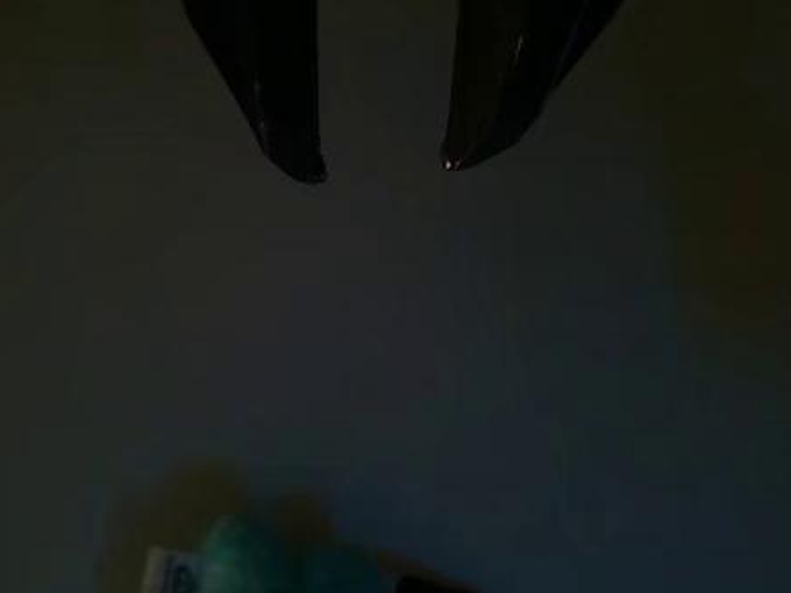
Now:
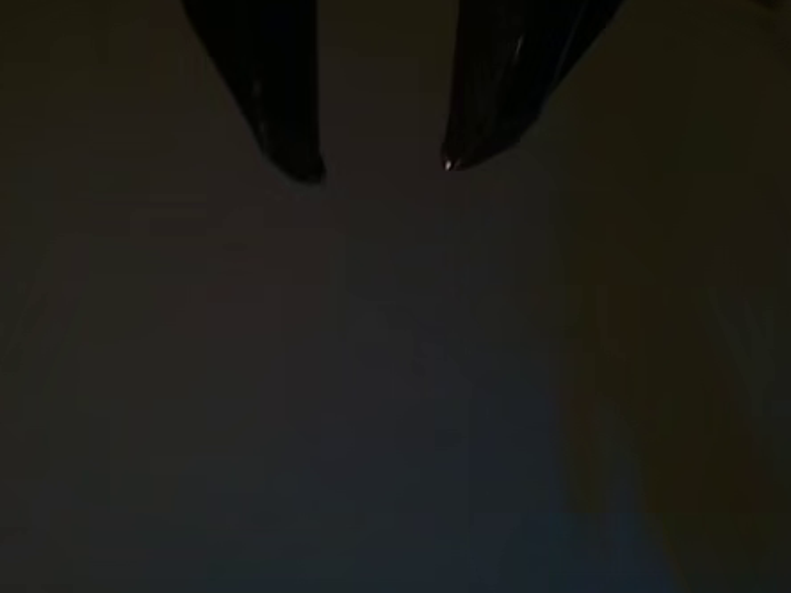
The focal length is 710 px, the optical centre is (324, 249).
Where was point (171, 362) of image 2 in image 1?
[296, 260]
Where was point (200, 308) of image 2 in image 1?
[320, 217]
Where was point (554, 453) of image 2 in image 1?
[620, 375]
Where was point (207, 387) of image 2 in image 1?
[326, 284]
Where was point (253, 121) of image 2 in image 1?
on the gripper
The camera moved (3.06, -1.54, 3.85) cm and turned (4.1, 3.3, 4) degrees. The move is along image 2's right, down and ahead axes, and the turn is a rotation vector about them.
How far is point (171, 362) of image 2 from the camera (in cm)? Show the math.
Same point in image 1: (296, 260)
Lens distortion: small
Corrected for the turn = (296, 260) rotated by (-4.1, -3.3, -4) degrees = (257, 314)
Disparity in x = 257 - 171 = 86 px
Pixels from centre = 257 - 324 = -67 px
Depth = (focal length * move right - pixels from centre * move ahead) / disparity = (710 * 3.06 - (-67) * 3.85) / 86 = (2172.6 - (-257.95)) / 86 = 2430.55 / 86 = 28.3 cm
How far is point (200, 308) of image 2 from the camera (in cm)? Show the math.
Same point in image 1: (320, 217)
Lens distortion: small
Corrected for the turn = (320, 217) rotated by (-4.1, -3.3, -4) degrees = (279, 270)
Disparity in x = 279 - 200 = 79 px
Pixels from centre = 279 - 324 = -45 px
Depth = (focal length * move right - pixels from centre * move ahead) / disparity = (710 * 3.06 - (-45) * 3.85) / 79 = (2172.6 - (-173.25)) / 79 = 2345.85 / 79 = 29.7 cm
